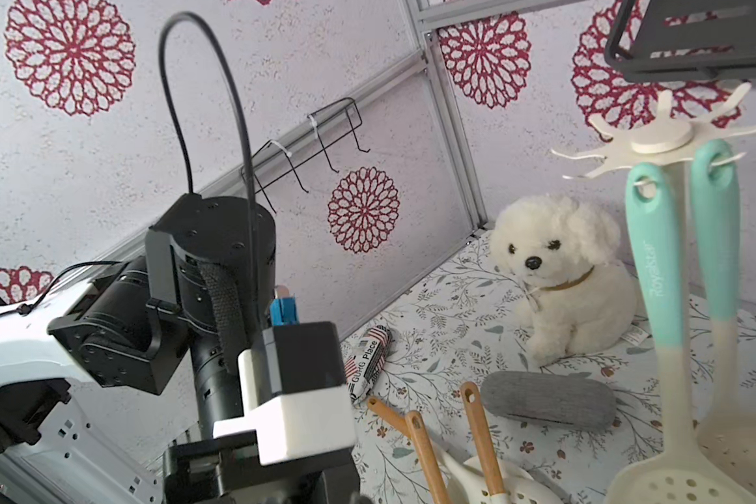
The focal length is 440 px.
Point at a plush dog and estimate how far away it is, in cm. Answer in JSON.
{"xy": [554, 238], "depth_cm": 55.0}
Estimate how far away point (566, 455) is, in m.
0.54
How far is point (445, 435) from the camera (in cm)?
63.2
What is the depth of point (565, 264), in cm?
55.0
